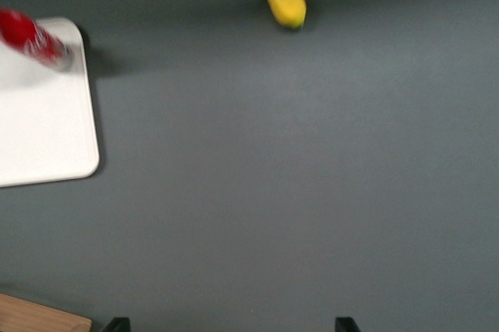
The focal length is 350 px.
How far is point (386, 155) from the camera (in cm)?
60.4
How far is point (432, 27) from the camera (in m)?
0.586
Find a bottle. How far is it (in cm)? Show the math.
Position in the image: (22, 31)
Edges: (6, 45), (24, 14)
Size in the image = √((24 - 6)² + (45 - 14)²) = 36 px
Actual size ≈ 4.9 cm
Distance from the camera = focal length × actual size / size in the image = 350 × 4.9 / 36 = 47.6 cm
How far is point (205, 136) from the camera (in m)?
0.598
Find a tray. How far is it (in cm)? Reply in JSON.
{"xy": [13, 124], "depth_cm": 58.7}
